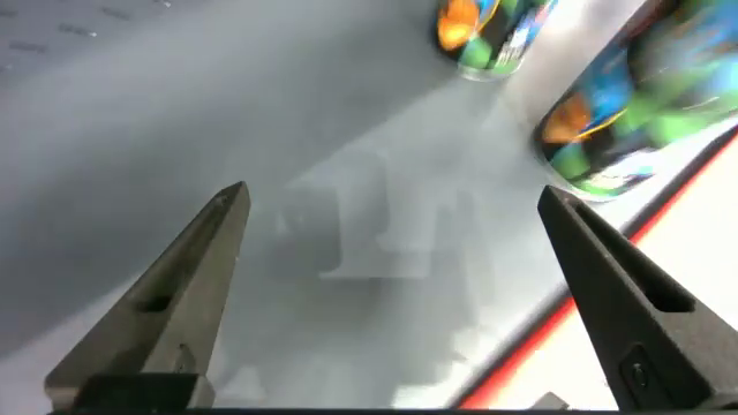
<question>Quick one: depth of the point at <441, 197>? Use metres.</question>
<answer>The point at <441, 197> lies at roughly 0.222 m from the camera.</answer>
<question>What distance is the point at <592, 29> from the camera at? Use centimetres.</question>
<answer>The camera is separated from the point at <592, 29> by 28.1 cm.</answer>
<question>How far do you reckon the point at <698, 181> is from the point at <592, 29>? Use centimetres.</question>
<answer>Between the point at <698, 181> and the point at <592, 29>, the distance is 13.5 cm.</answer>
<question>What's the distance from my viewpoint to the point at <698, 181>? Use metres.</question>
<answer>The point at <698, 181> appears at a camera distance of 0.234 m.</answer>
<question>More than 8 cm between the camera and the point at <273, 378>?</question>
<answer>yep</answer>
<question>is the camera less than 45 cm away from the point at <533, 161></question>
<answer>yep</answer>
